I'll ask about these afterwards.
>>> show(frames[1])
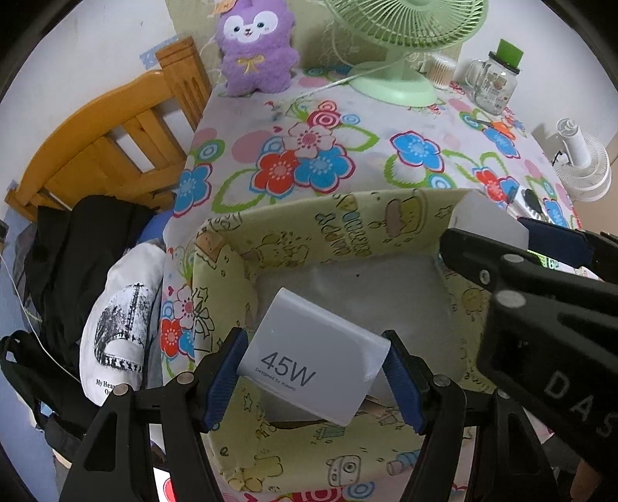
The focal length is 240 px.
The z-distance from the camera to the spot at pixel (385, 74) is 30.0cm.
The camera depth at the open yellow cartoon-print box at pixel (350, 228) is 15.3cm.
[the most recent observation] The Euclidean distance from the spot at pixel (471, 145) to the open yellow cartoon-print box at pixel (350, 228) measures 31.1cm.
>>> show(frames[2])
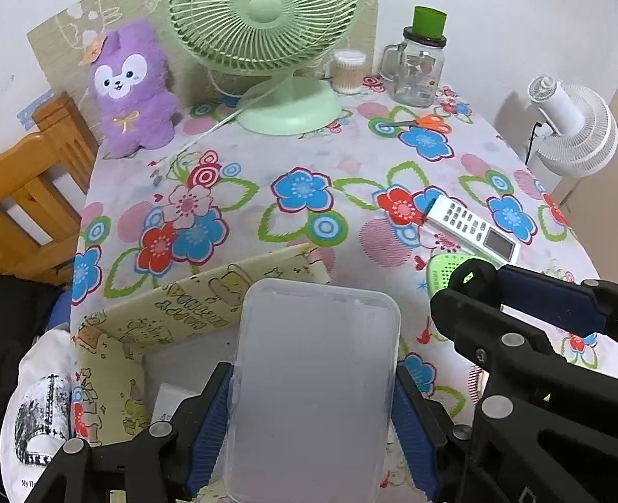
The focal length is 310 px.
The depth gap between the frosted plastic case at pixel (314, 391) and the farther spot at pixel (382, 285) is 21.5cm.
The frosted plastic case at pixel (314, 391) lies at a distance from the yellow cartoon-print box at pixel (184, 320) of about 17.1cm.
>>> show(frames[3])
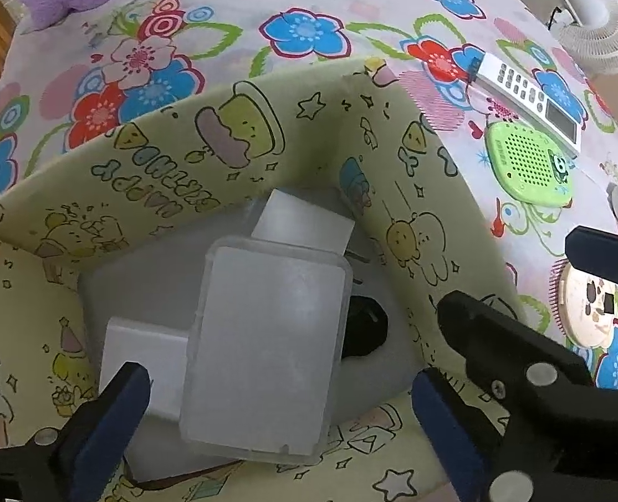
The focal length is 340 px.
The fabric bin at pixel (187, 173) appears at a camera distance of 13.9cm.
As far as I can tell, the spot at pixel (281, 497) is 9.6cm from the camera.
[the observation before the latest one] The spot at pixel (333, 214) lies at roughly 36.1cm from the camera.
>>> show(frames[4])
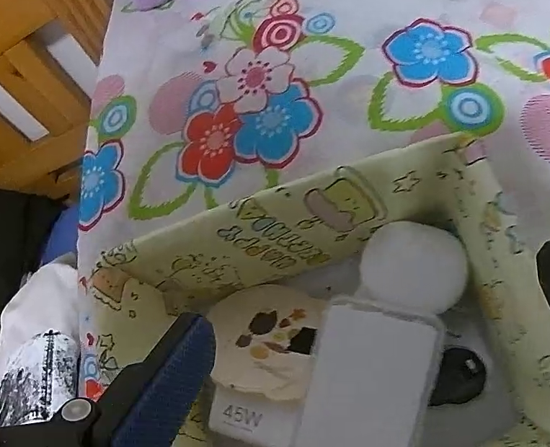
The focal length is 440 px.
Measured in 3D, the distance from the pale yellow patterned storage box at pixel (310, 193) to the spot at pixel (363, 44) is 20.8cm.
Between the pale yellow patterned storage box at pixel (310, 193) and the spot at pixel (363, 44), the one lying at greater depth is the spot at pixel (363, 44).
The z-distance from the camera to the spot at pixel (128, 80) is 41.5cm.
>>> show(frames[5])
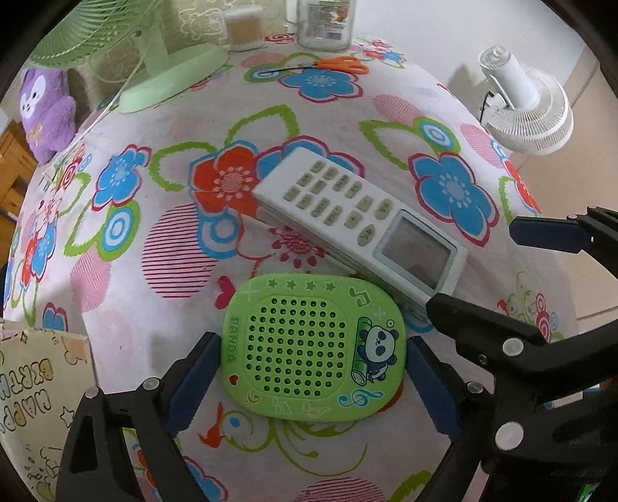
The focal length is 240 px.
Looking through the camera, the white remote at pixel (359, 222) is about 11.7cm away.
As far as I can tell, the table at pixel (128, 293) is 12.0cm from the camera.
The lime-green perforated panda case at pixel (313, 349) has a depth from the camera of 10.6cm.
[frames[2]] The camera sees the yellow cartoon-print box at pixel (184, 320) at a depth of 23.3cm.
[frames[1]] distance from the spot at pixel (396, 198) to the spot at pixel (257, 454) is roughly 17.7cm
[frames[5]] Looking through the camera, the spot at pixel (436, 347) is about 11.6cm away.
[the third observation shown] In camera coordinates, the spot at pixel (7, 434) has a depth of 7.3cm.
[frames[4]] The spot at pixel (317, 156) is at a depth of 31.3cm.
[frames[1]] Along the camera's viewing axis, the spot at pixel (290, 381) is 9.2cm out.
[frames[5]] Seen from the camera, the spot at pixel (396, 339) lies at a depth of 10.6cm.
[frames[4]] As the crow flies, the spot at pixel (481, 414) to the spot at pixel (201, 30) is 38.1cm.
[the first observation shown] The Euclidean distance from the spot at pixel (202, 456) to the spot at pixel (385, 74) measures 50.0cm.
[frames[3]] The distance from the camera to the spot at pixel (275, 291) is 12.4cm.
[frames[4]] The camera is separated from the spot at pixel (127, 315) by 21.8cm.
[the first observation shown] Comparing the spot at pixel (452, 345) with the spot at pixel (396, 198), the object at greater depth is the spot at pixel (452, 345).
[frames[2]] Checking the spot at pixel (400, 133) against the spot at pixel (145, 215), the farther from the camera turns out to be the spot at pixel (400, 133).
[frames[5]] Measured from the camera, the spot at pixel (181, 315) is 11.9cm away.
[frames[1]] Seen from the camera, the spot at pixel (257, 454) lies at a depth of 10.8cm.
